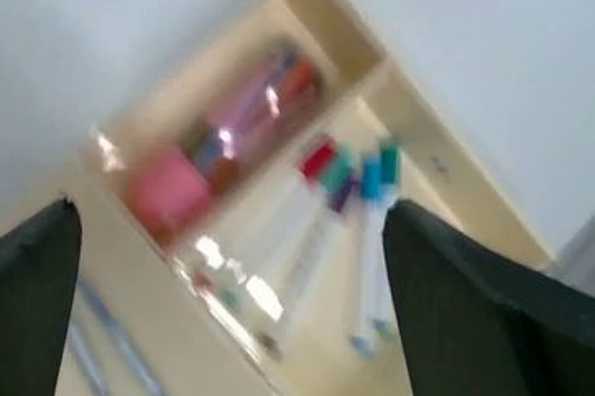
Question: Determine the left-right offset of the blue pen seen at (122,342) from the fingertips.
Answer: Left 0.069 metres

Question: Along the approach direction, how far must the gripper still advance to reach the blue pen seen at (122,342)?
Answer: 0.070 metres

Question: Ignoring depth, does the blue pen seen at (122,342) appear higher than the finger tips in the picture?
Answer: No

